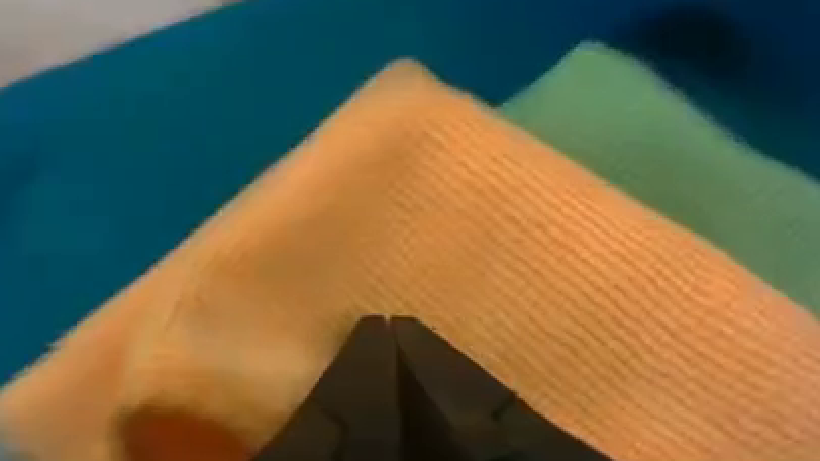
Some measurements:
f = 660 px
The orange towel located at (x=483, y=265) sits two centimetres from the gripper's fingertips.
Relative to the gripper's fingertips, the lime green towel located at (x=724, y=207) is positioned six centimetres to the right, two centimetres up and two centimetres forward.
